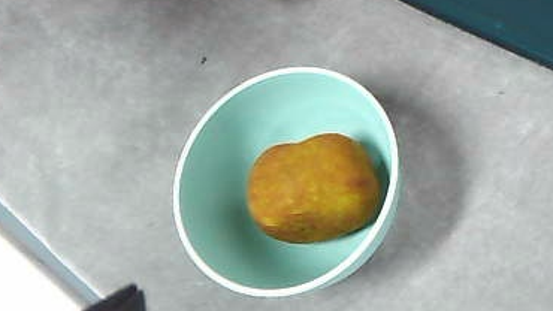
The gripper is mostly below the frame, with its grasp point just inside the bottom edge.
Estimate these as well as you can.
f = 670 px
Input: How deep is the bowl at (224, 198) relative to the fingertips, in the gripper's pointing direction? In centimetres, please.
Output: Estimated 23.2 cm.
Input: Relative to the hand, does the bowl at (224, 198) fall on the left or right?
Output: Looks like left.
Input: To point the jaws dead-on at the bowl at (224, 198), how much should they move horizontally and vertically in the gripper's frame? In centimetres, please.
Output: Move the gripper 8.3 cm left and 9.1 cm down.
